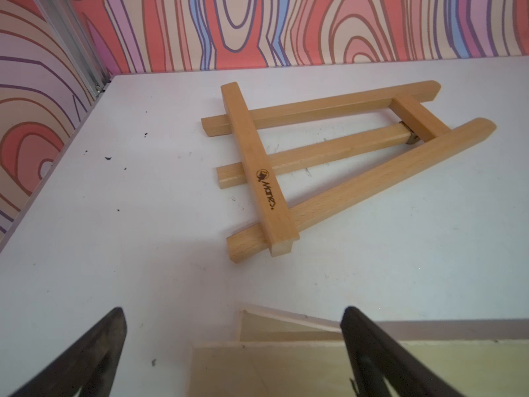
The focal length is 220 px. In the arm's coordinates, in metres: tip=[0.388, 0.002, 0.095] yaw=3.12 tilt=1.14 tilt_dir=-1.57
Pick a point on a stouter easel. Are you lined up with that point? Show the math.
Stouter easel: at (258, 164)
Going straight down, the gripper lands at: (240, 344)
Gap right in the picture ≈ 0.020 m
Gap up in the picture ≈ 0.118 m
Picture right, in the arm's axes = (cos(yaw), sin(yaw)) = (cos(3.12), sin(3.12)) = (-1.000, 0.022)
Picture up, in the arm's axes = (-sin(yaw), cos(yaw)) = (-0.022, -1.000)
Move = gap right × picture right + gap up × picture up = 0.020 × (-1.000, 0.022) + 0.118 × (-0.022, -1.000) = (-0.023, -0.118) m
New position = tip + move = (0.388, 0.002) + (-0.023, -0.118) = (0.365, -0.116) m
Length of the move = √((-0.023)² + (-0.118)²) = 0.120 m
Lined up (within 0.02 m)? 0.120 ≥ 0.02, so no
